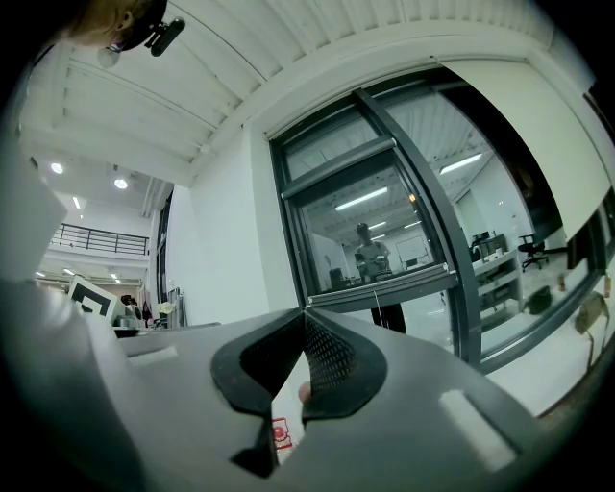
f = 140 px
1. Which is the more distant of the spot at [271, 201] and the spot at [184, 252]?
spot at [184, 252]
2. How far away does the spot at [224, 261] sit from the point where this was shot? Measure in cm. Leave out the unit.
83.6
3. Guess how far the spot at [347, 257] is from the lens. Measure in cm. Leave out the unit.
82.1
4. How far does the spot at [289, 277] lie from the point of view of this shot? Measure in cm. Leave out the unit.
81.3
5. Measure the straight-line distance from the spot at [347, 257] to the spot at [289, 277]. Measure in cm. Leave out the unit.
35.2
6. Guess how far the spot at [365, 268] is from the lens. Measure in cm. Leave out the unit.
75.8
